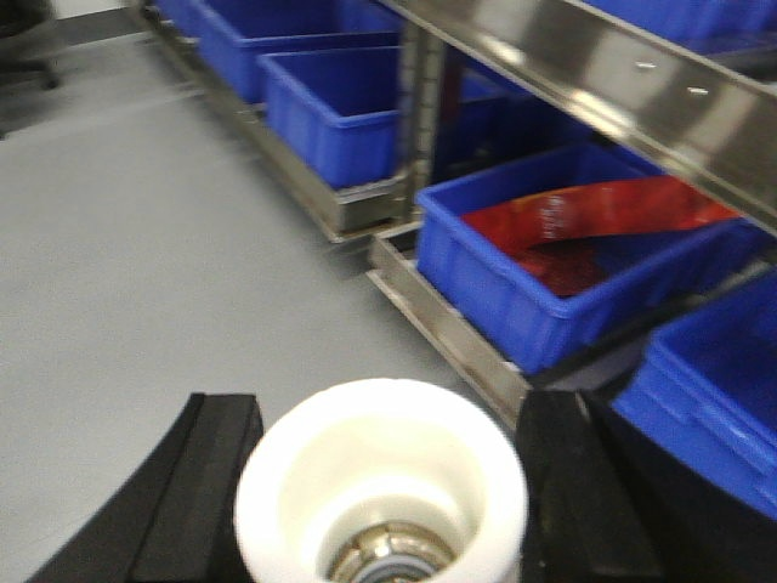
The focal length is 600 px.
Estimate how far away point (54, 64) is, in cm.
242.1
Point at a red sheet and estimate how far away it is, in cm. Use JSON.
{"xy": [583, 224], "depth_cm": 124.1}
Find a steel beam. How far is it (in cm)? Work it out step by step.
Position in the image: (583, 62)
Edge pixels: (577, 119), (632, 26)
Size in pixels = sqrt((632 - 577)**2 + (119 - 26)**2) = 108 px
Real size ~ 11.3 cm
Depth = focal length * real size / size in pixels = 600 * 11.3 / 108 = 62.8 cm
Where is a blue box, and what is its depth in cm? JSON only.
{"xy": [522, 305], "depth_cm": 96.8}
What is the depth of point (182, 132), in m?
2.062
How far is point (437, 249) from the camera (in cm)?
110.9
